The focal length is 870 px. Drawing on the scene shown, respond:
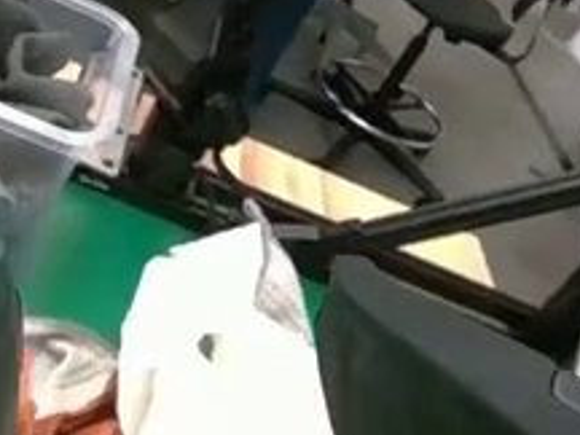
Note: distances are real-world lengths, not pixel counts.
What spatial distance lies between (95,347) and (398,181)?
86.62 inches

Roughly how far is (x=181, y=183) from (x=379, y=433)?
2.147ft

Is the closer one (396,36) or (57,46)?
(57,46)

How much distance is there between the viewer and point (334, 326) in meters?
0.101

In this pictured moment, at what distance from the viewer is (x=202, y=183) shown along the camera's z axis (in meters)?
0.752

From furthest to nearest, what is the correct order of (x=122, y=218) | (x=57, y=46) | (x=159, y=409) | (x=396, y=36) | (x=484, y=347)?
1. (x=396, y=36)
2. (x=122, y=218)
3. (x=57, y=46)
4. (x=159, y=409)
5. (x=484, y=347)

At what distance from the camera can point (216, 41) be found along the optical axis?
0.641 metres

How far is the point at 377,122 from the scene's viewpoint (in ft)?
9.084

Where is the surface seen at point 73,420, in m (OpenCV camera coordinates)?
(-0.109, 0.103, 0.436)

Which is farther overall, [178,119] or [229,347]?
[178,119]

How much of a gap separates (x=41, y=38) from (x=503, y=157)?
2777mm

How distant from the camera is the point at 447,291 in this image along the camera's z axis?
84.1 cm

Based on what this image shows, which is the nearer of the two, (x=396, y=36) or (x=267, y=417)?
(x=267, y=417)

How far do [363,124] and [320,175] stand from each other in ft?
5.971

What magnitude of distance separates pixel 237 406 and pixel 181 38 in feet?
0.962

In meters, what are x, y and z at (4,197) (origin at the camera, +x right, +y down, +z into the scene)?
(-0.172, -0.011, 0.505)

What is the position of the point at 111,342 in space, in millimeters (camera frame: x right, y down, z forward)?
(-121, 85, 585)

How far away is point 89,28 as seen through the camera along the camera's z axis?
0.611m

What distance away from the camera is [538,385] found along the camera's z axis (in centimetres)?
7.8

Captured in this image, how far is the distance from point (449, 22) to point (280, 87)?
20.39 inches

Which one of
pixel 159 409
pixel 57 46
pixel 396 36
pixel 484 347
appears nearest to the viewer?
pixel 484 347

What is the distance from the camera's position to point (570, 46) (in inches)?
173.00

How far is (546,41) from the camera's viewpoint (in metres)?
4.223
